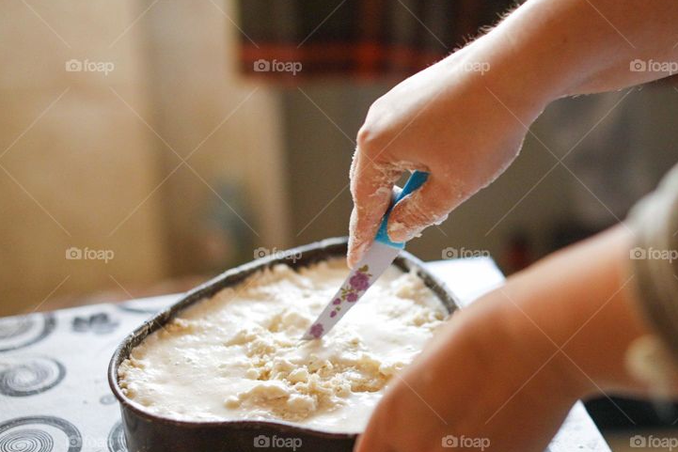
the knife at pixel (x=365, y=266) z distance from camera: 83.2cm
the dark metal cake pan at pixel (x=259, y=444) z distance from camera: 72.9cm
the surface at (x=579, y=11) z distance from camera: 69.8cm
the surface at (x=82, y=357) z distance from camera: 92.1cm
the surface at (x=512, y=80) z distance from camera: 70.2cm
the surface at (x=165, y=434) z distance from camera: 73.7cm
